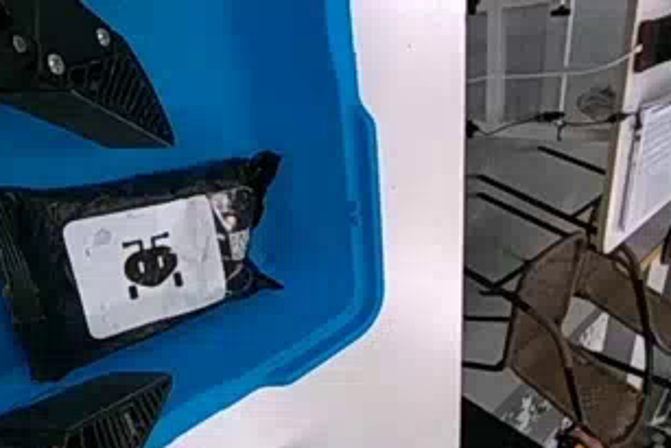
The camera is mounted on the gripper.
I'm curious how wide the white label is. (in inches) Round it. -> 3 inches
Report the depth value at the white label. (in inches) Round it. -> 8 inches
